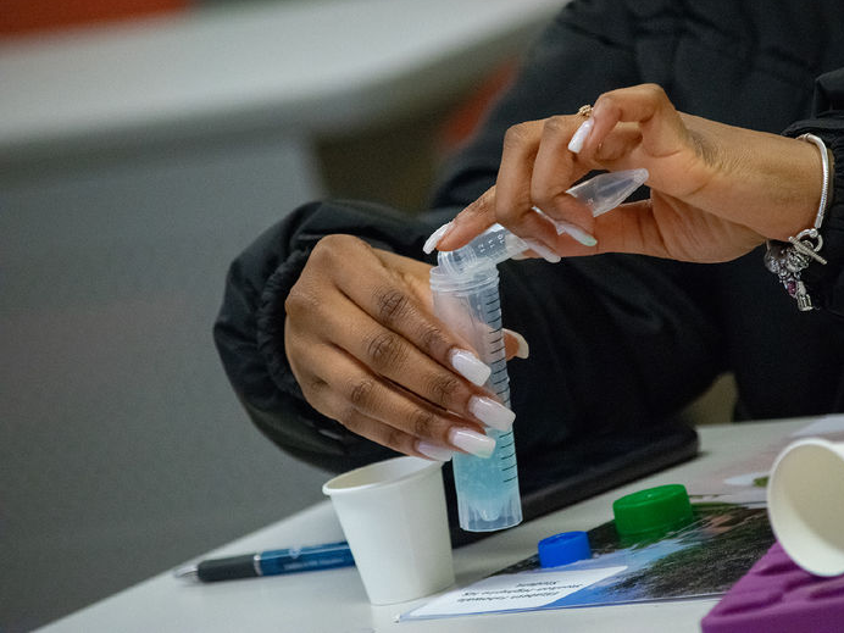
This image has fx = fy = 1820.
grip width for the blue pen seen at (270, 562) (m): 0.012
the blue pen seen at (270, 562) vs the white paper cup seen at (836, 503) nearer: white paper cup
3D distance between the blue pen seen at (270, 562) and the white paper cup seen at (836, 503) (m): 0.351
